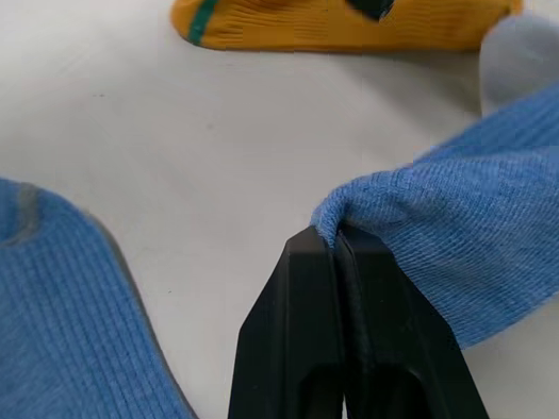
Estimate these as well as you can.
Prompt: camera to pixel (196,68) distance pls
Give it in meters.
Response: 0.227

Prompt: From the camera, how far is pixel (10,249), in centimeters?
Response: 16.5

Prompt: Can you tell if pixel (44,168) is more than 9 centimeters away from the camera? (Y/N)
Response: Y

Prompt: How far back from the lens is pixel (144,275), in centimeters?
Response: 16.7

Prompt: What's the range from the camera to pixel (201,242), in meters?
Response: 0.172

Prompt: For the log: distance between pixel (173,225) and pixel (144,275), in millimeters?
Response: 24

